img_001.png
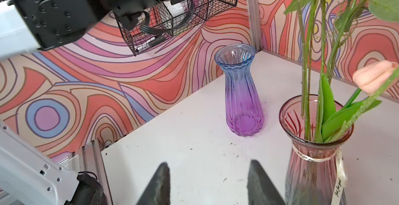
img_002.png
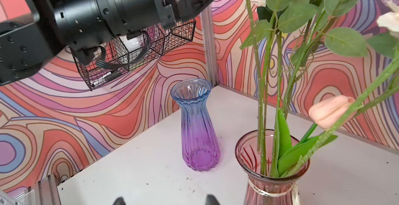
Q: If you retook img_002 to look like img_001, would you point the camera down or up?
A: Down
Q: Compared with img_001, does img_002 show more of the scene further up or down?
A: Up
